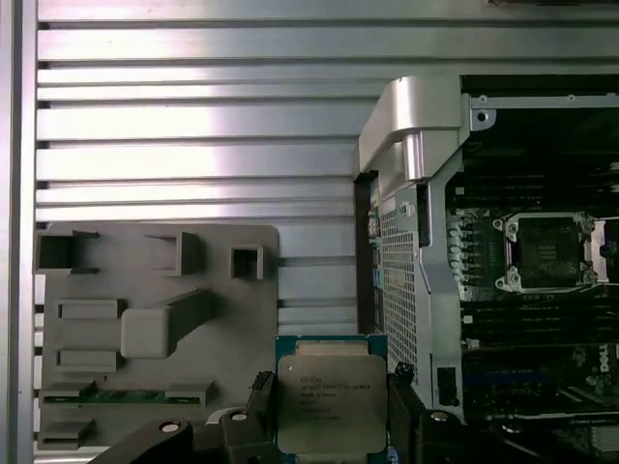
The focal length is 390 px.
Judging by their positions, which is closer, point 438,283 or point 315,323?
point 438,283

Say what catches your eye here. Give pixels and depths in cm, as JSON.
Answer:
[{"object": "cpu", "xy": [331, 391], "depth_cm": 14.8}]

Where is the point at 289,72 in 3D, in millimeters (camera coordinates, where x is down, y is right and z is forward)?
(-162, -18, 377)

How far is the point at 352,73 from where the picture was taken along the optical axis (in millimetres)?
378

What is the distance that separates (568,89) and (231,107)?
277 millimetres

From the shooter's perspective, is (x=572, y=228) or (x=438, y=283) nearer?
(x=438, y=283)

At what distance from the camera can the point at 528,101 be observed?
210 millimetres

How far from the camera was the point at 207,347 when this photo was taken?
358 millimetres

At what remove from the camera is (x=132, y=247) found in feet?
1.18

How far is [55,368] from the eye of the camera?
341 mm

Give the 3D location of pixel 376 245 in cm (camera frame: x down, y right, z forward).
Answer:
(0.7, 6.0, 33.5)

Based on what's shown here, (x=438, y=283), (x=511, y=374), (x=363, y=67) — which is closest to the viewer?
(x=438, y=283)

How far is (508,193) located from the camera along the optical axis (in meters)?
0.36

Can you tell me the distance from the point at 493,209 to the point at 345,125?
162mm

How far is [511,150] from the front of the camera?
343 millimetres

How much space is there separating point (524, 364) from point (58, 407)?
421 millimetres

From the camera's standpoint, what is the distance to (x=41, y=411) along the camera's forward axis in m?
0.35

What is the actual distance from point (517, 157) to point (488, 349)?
7.18 inches
